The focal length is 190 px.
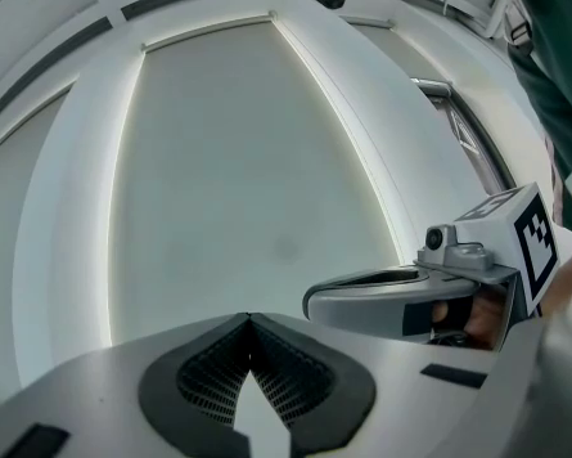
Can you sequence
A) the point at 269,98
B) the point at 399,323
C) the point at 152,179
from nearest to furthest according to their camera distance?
the point at 399,323
the point at 152,179
the point at 269,98

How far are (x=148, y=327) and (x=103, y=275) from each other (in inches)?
7.69

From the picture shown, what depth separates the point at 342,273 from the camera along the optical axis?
1.370ft

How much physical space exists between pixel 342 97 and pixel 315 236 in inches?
15.98

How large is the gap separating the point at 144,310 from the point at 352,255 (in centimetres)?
50.2

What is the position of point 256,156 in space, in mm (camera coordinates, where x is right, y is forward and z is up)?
(-74, 491, 193)

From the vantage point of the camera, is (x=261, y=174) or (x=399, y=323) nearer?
(x=399, y=323)

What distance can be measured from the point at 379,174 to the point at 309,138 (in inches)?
8.23

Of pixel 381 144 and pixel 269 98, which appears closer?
pixel 381 144

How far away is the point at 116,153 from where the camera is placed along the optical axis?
476mm

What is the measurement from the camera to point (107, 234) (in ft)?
1.335

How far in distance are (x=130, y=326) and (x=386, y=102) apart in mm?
801

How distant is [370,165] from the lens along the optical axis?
470mm

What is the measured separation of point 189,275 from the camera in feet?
1.313

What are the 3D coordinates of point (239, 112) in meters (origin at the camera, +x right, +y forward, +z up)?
(-0.133, 0.535, 0.365)

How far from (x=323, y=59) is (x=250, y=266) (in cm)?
67.1

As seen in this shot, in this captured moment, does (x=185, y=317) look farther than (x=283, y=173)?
No

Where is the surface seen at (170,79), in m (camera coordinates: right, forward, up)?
(-0.457, 0.588, 0.636)

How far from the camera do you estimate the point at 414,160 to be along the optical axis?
13.95 inches

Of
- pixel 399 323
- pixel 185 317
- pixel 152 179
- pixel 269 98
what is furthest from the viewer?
pixel 269 98

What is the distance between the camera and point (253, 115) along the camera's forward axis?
533 mm

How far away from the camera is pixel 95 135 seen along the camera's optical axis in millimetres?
391

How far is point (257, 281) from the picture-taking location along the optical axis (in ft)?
1.334
